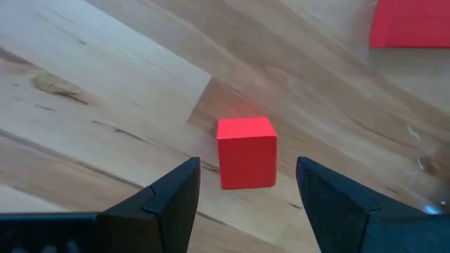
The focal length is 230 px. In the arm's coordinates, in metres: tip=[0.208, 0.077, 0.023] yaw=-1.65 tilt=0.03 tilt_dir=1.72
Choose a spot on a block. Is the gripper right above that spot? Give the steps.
Block: at (246, 134)
Going straight down, the gripper lands at: (250, 157)
Error right in the image ≈ -0.003 m
Error up in the image ≈ 0.012 m
Image right, in the arm's axes = (cos(yaw), sin(yaw)) = (cos(-1.65), sin(-1.65)) = (-0.079, -0.997)
Image up, in the arm's axes = (-sin(yaw), cos(yaw)) = (0.997, -0.079)
Move = error right * image right + error up * image up = -0.003 * (-0.079, -0.997) + 0.012 * (0.997, -0.079) = (0.012, 0.002) m
New position = tip + move = (0.208, 0.077) + (0.012, 0.002) = (0.220, 0.079) m
Length of the move = sqrt(0.012^2 + 0.002^2) = 0.012 m
Lined up (within 0.02 m)? 0.012 < 0.02, so yes
